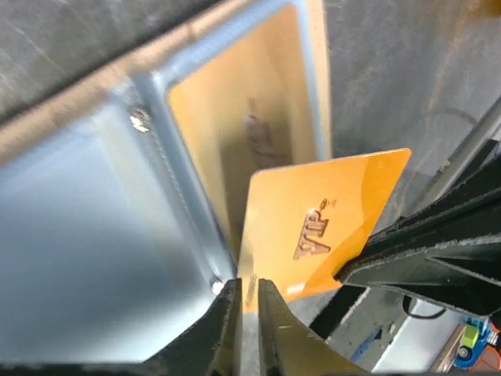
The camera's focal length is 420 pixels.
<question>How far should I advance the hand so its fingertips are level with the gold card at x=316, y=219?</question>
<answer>17 mm</answer>
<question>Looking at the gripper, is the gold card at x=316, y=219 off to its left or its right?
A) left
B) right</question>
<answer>B</answer>
